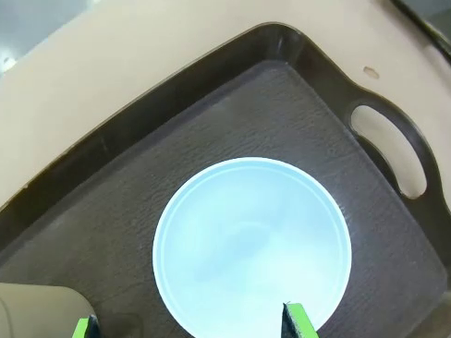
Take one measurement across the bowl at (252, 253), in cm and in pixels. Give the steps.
Physical span ~ 11.6 cm
Edges: (163, 302), (338, 207)
Span in pixels = sqrt((338 - 163)**2 + (302 - 207)**2) = 199 px
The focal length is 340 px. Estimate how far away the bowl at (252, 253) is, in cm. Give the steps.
Depth = focal length * physical span / span in pixels = 340 * 11.6 / 199 = 19.8 cm
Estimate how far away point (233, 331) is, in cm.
18.3
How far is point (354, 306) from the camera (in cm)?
23.1
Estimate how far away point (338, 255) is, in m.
0.187
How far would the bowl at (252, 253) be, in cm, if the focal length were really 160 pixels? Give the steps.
Depth = focal length * physical span / span in pixels = 160 * 11.6 / 199 = 9.3 cm
